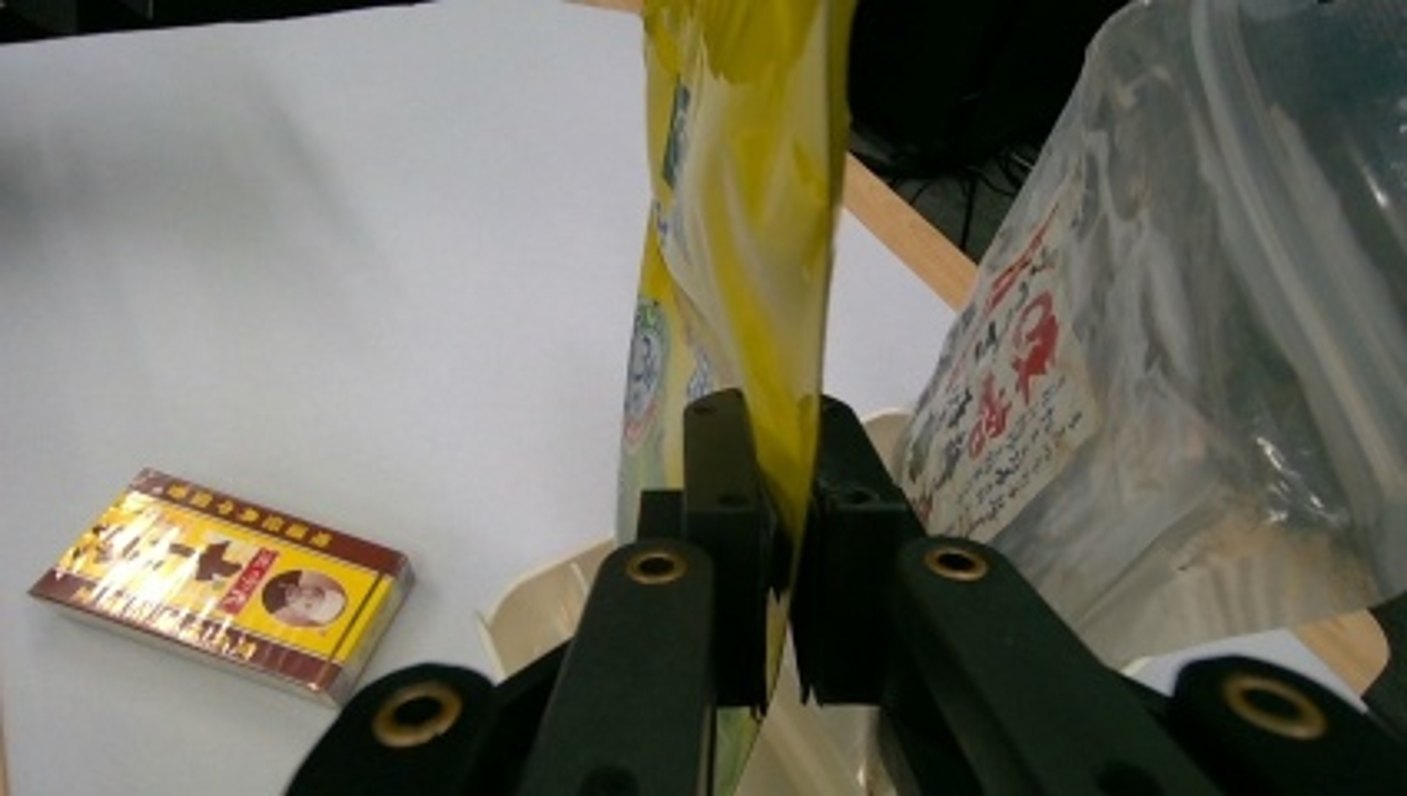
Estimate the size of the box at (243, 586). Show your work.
True size ≈ 12.3 cm
Endpoints: (83, 530), (381, 634)
Size in pixels = √((381 − 83)² + (634 − 530)²) = 316 px
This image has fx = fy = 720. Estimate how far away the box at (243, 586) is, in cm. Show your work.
Distance = focal length × true size ÷ size in pixels = 720 × 12.3 ÷ 316 = 28.0 cm
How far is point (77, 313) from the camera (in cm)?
36.5
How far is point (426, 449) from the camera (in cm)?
34.9
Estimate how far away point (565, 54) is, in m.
0.588
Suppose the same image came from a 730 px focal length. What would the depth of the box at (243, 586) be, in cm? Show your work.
Distance = focal length × true size ÷ size in pixels = 730 × 12.3 ÷ 316 = 28.4 cm
